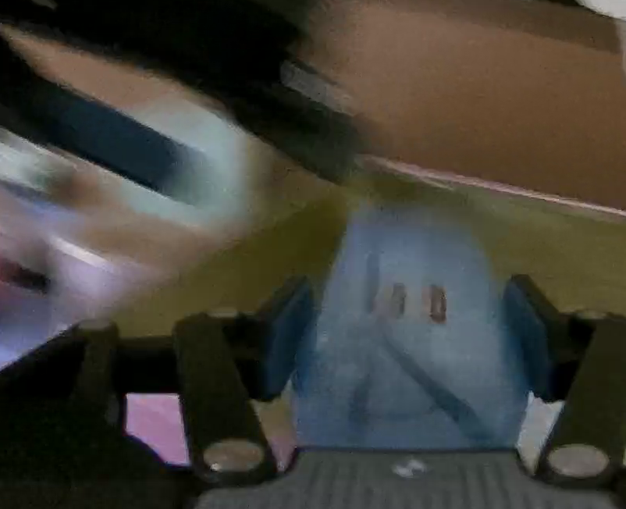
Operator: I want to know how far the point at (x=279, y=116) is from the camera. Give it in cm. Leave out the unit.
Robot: 10.4
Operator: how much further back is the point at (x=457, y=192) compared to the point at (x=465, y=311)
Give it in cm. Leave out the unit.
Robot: 28.9
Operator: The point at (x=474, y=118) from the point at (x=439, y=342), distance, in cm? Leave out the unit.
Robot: 34.9
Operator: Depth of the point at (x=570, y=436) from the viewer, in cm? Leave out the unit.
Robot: 6.2
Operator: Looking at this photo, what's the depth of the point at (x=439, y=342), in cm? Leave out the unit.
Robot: 11.1
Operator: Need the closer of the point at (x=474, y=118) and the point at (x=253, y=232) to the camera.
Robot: point at (x=253, y=232)
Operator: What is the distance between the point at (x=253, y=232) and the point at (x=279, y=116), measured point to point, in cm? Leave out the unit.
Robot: 20.4
